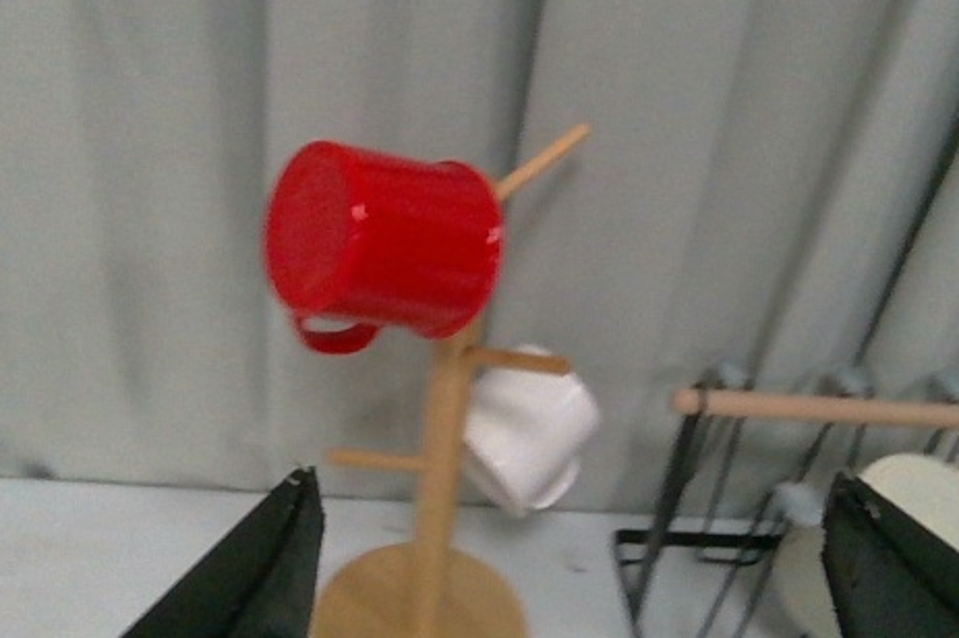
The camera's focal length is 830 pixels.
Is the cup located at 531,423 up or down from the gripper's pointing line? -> down
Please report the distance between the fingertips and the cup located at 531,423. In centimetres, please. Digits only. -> 32.8
